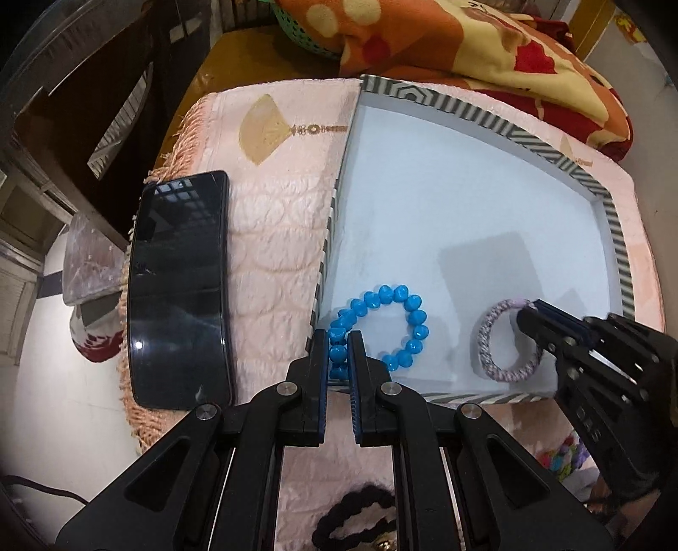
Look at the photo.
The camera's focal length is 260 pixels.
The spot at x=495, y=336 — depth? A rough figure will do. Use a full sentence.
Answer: The camera is separated from the spot at x=495, y=336 by 0.15 metres.
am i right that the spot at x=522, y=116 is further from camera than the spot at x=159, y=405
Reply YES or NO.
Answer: YES
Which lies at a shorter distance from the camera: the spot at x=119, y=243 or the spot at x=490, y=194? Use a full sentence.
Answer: When the spot at x=119, y=243 and the spot at x=490, y=194 are compared by distance to the camera, the closer is the spot at x=490, y=194.
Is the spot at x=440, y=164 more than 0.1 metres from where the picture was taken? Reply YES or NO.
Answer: YES
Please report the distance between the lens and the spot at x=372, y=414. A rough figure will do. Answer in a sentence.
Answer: The camera's distance to the spot at x=372, y=414 comes out to 0.07 metres.
